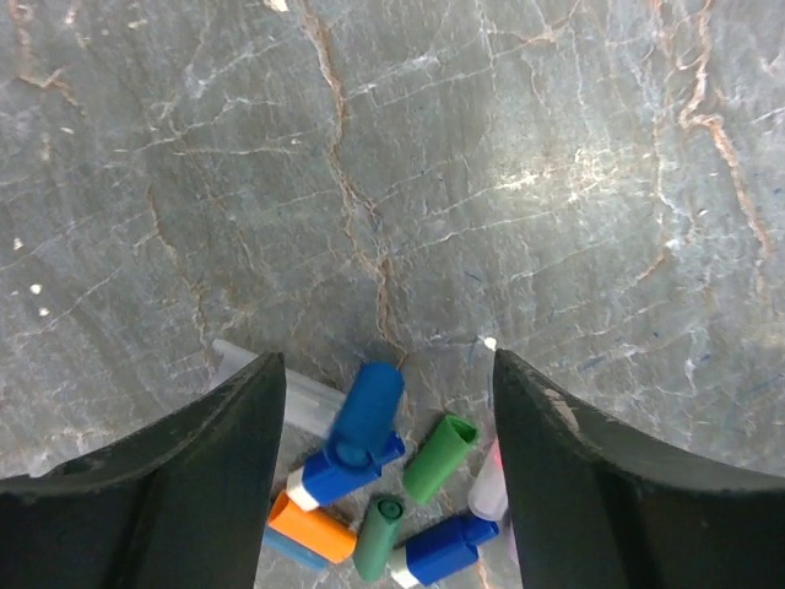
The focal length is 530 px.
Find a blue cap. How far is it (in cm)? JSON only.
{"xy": [358, 435], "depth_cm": 14.6}
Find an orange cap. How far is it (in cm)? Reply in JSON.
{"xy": [312, 528], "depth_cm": 17.7}
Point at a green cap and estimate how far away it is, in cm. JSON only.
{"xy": [442, 454], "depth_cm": 16.8}
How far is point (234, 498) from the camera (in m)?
0.101
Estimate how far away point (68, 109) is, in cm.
12.9
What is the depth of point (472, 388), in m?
0.167
